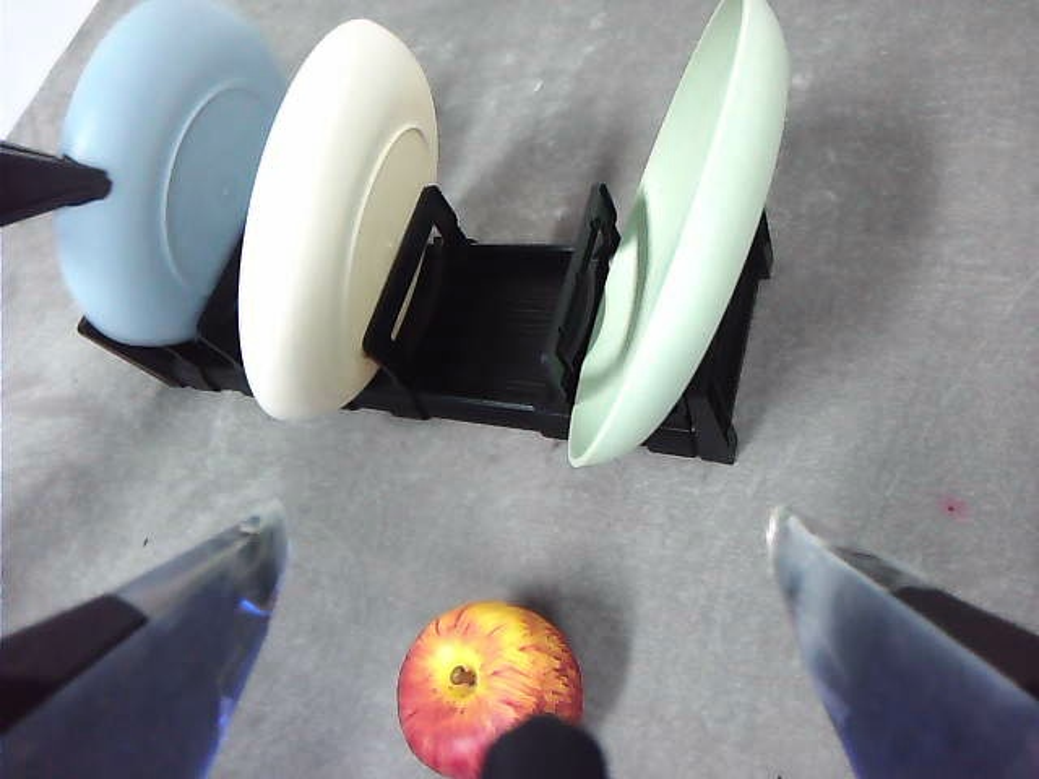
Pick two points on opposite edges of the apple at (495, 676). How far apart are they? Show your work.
Physical span ≈ 7.2 cm
Opposite edges: (403, 728), (564, 638)
Span in the image = √((564 − 403)² + (728 − 638)²) = 184 px
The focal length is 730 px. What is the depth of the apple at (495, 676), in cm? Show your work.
Depth = focal length × physical span / span in the image = 730 × 7.2 / 184 = 28.6 cm
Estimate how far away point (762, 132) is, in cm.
21.9
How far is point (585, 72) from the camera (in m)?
0.51
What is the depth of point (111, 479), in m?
0.50
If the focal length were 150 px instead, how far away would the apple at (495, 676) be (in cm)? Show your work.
Depth = focal length × physical span / span in the image = 150 × 7.2 / 184 = 5.9 cm
